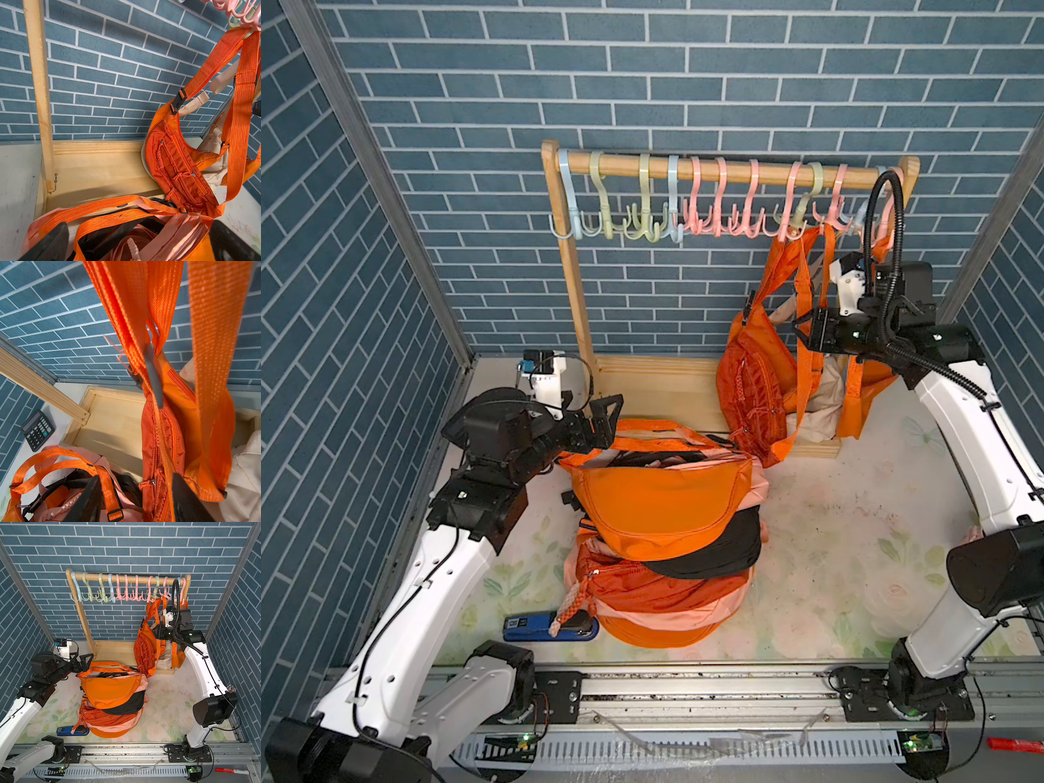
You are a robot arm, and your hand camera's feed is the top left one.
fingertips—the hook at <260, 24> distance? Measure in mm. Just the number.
384
